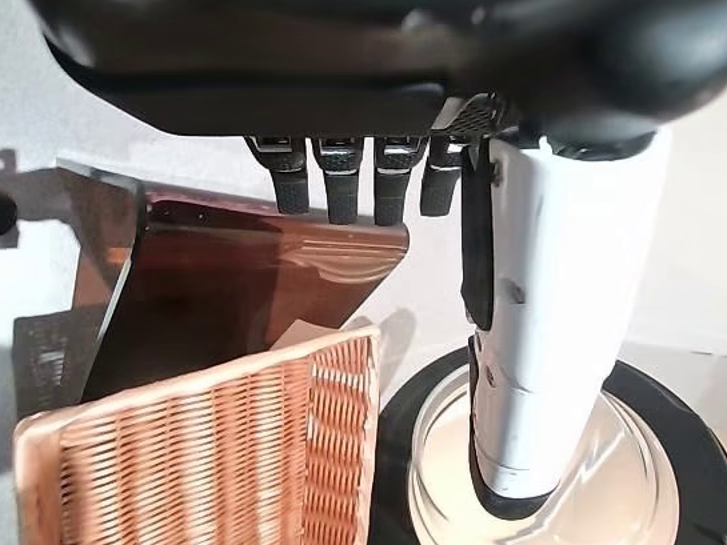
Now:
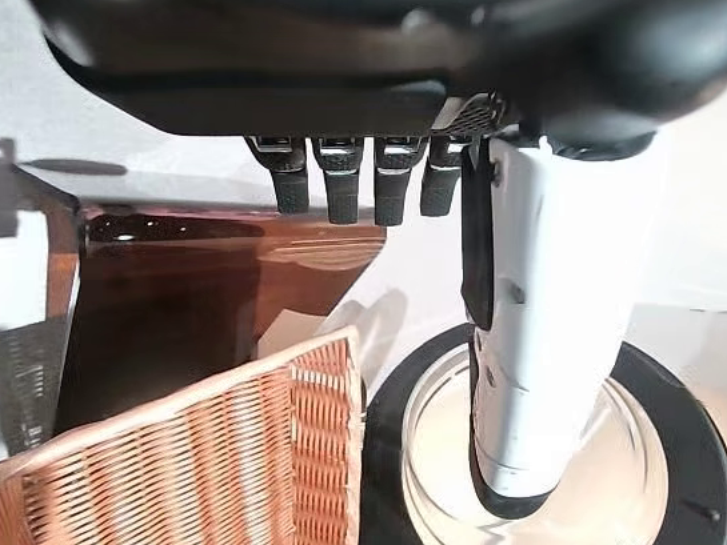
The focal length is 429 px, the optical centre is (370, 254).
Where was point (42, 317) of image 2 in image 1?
[68, 306]
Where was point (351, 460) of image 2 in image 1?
[365, 461]
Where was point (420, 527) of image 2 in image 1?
[426, 540]
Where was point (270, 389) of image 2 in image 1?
[291, 383]
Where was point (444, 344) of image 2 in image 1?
[453, 362]
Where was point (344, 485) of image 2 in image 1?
[356, 487]
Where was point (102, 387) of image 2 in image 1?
[130, 369]
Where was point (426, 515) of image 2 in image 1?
[432, 527]
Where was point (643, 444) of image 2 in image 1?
[655, 469]
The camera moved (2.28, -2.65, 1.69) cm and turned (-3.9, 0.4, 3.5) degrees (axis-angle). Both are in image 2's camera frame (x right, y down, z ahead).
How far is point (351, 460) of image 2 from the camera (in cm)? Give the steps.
Match in image 1: (365, 461)
Lens distortion: small
With the camera's turn undone = (365, 461) rotated by (3.9, -0.4, -3.5) degrees = (374, 426)
Shift in y = 426 - 460 = -34 px
Pixels from centre = 426 - 254 = 172 px
Depth = (focal length · move down - pixels from centre · move ahead) / shift = (429 · (-2.65) - 172 · 1.69) / (-34) = (-1136.85 - 290.68) / (-34) = -1427.53 / (-34) = 42.0 cm
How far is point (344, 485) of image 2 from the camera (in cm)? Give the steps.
Match in image 1: (356, 487)
Lens distortion: small
With the camera's turn undone = (356, 487) rotated by (3.9, -0.4, -3.5) degrees = (366, 451)
Shift in y = 451 - 485 = -34 px
Pixels from centre = 451 - 254 = 197 px
Depth = (focal length · move down - pixels from centre · move ahead) / shift = (429 · (-2.65) - 197 · 1.69) / (-34) = (-1136.85 - 332.93) / (-34) = -1469.78 / (-34) = 43.2 cm
